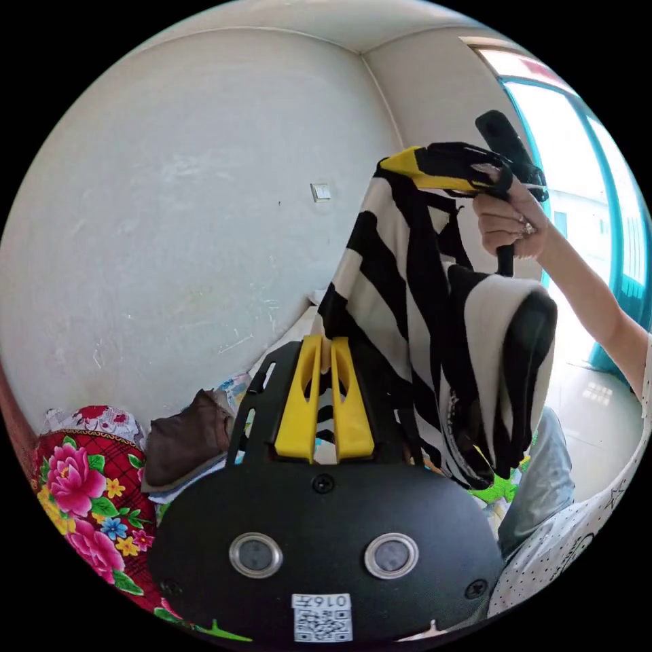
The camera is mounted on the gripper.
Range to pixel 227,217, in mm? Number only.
786
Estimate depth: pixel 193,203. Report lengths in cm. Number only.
65.7
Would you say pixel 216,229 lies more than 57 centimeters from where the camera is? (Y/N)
Y
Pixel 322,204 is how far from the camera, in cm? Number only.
108.3
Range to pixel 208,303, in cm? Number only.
86.3
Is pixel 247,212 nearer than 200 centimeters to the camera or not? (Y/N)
Y
